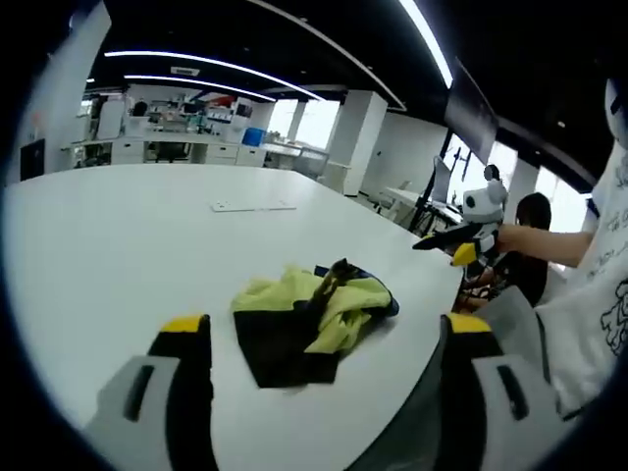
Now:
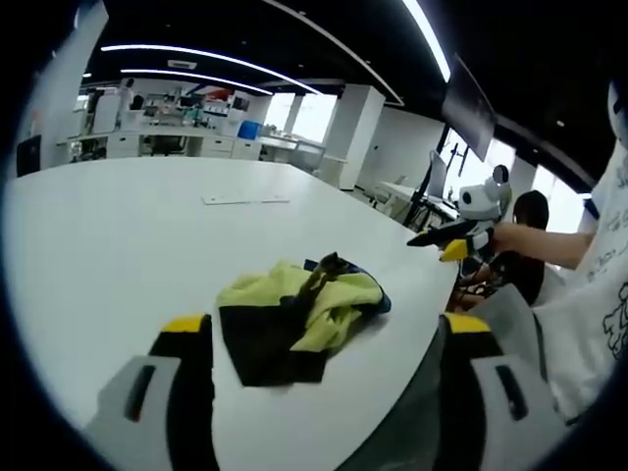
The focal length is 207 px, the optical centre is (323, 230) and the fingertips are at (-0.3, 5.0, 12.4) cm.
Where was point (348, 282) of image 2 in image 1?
[358, 286]
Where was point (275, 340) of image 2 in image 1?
[283, 342]
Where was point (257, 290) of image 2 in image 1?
[270, 296]
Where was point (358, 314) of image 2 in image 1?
[368, 317]
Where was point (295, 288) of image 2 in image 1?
[308, 293]
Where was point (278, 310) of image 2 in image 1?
[290, 314]
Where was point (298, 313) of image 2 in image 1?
[311, 316]
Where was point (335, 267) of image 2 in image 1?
[344, 272]
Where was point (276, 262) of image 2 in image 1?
[285, 267]
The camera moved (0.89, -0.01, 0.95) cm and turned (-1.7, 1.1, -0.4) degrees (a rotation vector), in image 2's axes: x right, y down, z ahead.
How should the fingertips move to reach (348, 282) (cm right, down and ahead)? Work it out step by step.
Same point in image 1: (358, 286)
Lens distortion: small
Without the rotation = (358, 286) rotated by (1.7, -1.1, 0.4) degrees = (353, 280)
Disparity in x = 353 − 348 = 5 px, too small to triangulate
Depth by eye ≈ 30.6 cm
Right of the camera ≈ 3.9 cm
Down from the camera ≈ 7.8 cm
Offset = (right, down, depth) − fingertips = (3.9, 7.8, 30.6) − (-0.3, 5.0, 12.4) = (4.2, 2.8, 18.2) cm
Between the fingers? no
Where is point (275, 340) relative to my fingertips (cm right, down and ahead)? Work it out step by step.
Same point in image 1: (283, 342)
Lens distortion: too large to triangulate
Depth by eye ≈ 21.0 cm
Right of the camera ≈ -5.5 cm
Down from the camera ≈ 12.6 cm
Offset = (right, down, depth) − fingertips = (-5.5, 12.6, 21.0) − (-0.3, 5.0, 12.4) = (-5.2, 7.6, 8.6) cm
Between the fingers? no
